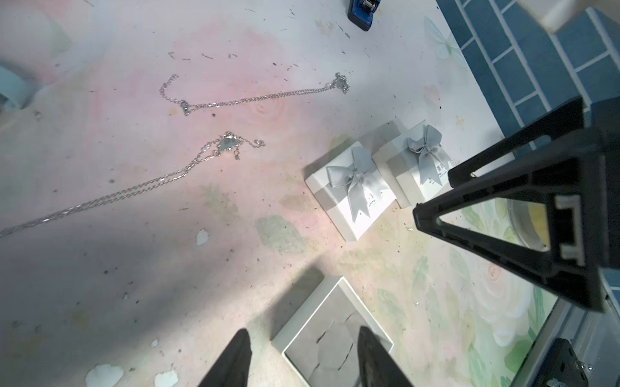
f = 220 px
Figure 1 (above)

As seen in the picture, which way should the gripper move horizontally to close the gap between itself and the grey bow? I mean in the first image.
Right
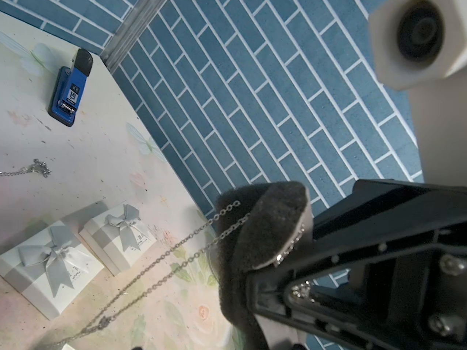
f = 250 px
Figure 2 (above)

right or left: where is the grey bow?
Left
